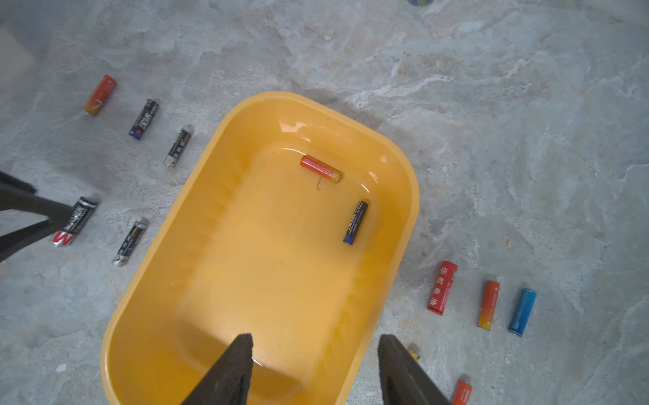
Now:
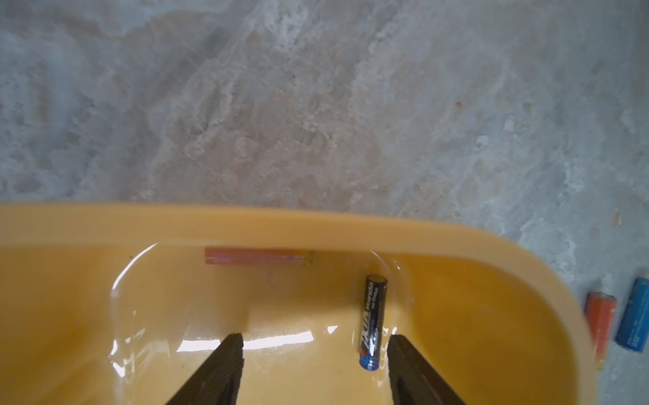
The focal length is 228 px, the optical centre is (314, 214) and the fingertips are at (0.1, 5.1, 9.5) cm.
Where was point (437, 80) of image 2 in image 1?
[413, 139]
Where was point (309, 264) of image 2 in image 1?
[337, 183]
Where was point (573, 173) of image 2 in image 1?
[478, 205]
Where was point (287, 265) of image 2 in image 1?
[328, 177]
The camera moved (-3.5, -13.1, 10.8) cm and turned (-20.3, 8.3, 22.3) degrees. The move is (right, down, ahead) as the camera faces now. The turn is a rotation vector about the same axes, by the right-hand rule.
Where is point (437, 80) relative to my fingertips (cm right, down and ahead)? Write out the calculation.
Match in image 1: (413, 139)
Lens distortion: small
Corrected for the turn = (413, 139) rotated by (20.3, -8.3, -22.3) degrees = (335, 6)
Parallax in x = 335 − 437 = -102 px
Pixels from centre = 335 − 314 = 21 px
Depth = (focal length × move right − pixels from centre × move ahead) / parallax = (228 × (-3.5) − 21 × 10.8) / (-102) = (-798 − 226.8) / (-102) = -1024.8 / (-102) = 10.0 cm
Right of the camera ≈ 5.4 cm
Down from the camera ≈ -5.5 cm
From the fingertips = (right, down, depth) − fingertips = (5.4, -5.5, 10.0) − (0.1, 5.1, 9.5) = (5.3, -10.6, 0.5) cm
Between the fingers? no
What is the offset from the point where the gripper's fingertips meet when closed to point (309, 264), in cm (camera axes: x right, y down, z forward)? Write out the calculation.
Match in image 1: (337, 183)
Lens distortion: small
Corrected for the turn = (337, 183) rotated by (20.3, -8.3, -22.3) degrees = (273, 94)
Parallax in y = 94 − 264 = -170 px
Pixels from centre = 94 − 214 = -120 px
Depth = (focal length × move down − pixels from centre × move ahead) / parallax = (228 × (-13.1) − (-120) × 10.8) / (-170) = (-2986.8 − (-1296)) / (-170) = -1690.8 / (-170) = 9.9 cm
Right of the camera ≈ -0.2 cm
Down from the camera ≈ 2.0 cm
From the fingertips = (right, down, depth) − fingertips = (-0.2, 2.0, 9.9) − (0.1, 5.1, 9.5) = (-0.3, -3.1, 0.4) cm
Between the fingers? no
